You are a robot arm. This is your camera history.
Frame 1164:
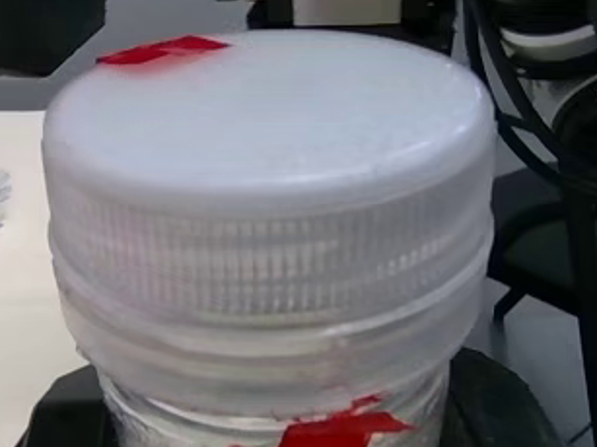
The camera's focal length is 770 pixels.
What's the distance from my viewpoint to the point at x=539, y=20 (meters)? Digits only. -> 0.232
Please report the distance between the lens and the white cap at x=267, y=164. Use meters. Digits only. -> 0.056
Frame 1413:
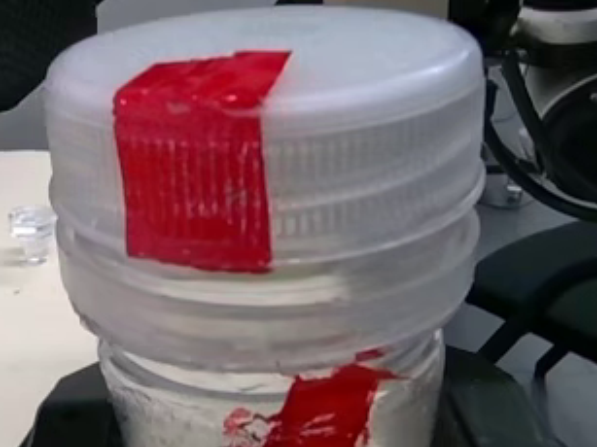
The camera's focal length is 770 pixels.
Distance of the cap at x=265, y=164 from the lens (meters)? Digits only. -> 0.055
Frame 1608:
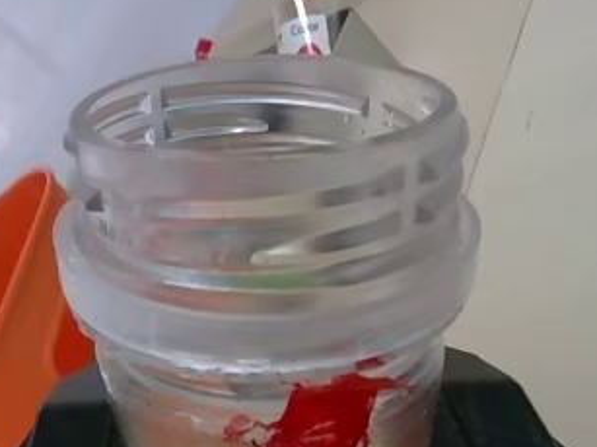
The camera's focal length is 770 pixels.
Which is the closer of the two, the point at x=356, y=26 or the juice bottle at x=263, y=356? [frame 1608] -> juice bottle at x=263, y=356
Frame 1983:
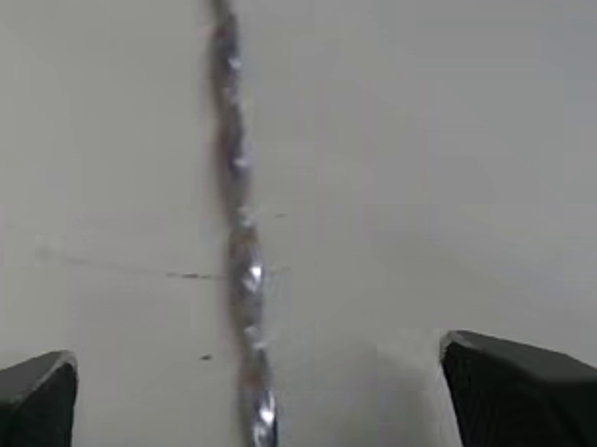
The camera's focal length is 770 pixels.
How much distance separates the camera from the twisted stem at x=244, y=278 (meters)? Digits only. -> 0.117
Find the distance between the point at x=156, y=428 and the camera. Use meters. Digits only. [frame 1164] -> 0.062
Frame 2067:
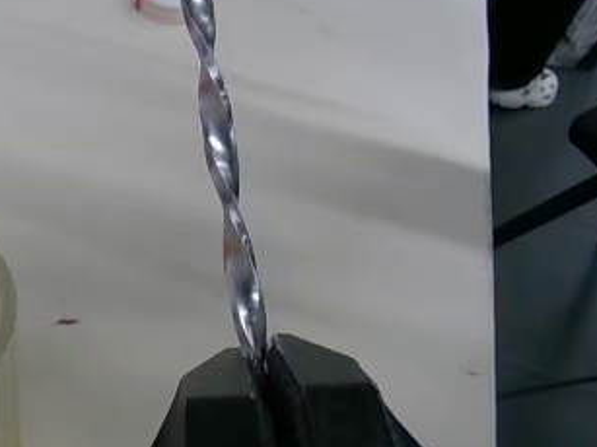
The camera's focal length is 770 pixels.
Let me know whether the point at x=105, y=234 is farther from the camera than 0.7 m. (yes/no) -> No
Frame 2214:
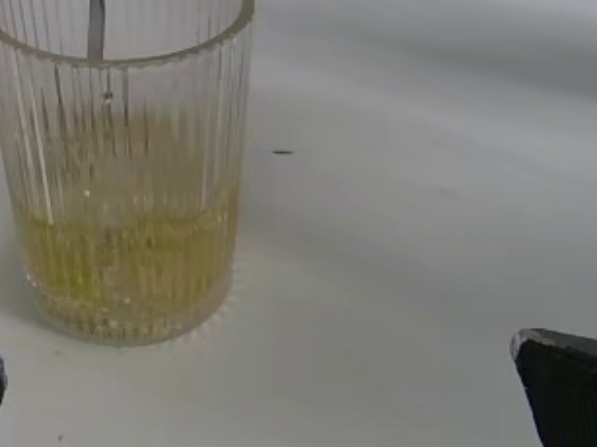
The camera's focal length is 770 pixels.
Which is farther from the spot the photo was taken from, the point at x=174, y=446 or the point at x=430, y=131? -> point at x=430, y=131
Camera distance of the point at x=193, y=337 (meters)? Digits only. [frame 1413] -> 0.059
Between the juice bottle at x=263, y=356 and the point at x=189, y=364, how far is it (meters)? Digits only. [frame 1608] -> 0.006
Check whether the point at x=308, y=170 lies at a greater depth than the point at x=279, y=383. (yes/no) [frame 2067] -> Yes
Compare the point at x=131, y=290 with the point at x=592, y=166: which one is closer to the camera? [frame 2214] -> point at x=131, y=290
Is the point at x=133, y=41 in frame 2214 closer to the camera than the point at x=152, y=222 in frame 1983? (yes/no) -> No
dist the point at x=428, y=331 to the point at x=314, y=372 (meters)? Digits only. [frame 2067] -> 0.249
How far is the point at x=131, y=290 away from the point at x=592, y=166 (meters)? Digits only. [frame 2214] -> 0.194
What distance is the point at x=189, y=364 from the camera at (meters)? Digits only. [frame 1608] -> 0.063
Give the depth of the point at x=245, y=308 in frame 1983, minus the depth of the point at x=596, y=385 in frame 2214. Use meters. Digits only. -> 0.026
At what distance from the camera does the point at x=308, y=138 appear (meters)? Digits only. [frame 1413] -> 0.055
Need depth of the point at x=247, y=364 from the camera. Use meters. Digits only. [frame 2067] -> 0.082
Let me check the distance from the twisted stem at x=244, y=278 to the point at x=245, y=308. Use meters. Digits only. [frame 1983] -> 0.005
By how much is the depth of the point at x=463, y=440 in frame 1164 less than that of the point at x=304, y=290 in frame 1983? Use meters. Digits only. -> 0.048
